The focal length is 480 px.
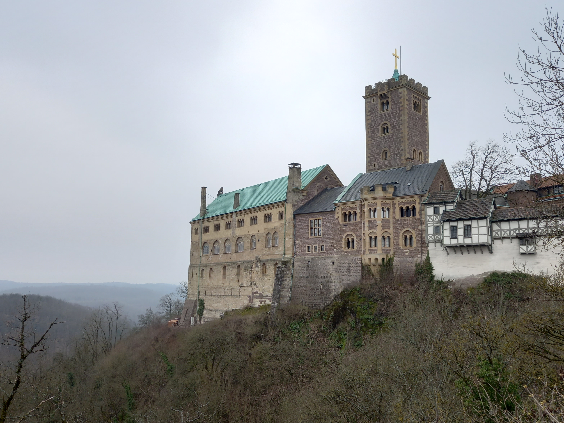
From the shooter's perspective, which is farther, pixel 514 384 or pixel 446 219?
pixel 446 219

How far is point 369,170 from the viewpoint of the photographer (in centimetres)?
4351

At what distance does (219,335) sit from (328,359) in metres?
9.63

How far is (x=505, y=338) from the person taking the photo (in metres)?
17.9

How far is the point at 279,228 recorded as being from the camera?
41992 millimetres

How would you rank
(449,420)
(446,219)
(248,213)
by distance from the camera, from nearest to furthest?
1. (449,420)
2. (446,219)
3. (248,213)

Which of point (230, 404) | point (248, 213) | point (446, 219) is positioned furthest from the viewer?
point (248, 213)

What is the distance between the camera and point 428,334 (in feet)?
81.1

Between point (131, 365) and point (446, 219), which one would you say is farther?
point (131, 365)

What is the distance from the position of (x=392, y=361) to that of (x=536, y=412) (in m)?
14.1

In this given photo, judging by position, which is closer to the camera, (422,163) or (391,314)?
(391,314)

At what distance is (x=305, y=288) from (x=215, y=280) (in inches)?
566

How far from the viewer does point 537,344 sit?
15.6m

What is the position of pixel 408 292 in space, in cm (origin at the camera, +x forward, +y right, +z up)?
(3106, 822, -526)

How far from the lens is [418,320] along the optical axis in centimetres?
2654

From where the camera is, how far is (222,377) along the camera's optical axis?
30.9 metres

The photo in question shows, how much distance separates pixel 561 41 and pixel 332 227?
29.7 metres

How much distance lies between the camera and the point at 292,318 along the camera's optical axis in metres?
36.2

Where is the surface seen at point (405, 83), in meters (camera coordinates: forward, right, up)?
(42.30, 10.88, 11.22)

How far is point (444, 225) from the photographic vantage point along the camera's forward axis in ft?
104

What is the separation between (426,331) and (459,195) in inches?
450

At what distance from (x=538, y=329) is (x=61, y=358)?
1945 inches

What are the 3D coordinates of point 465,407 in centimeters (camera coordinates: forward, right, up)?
(1251, 485, -519)
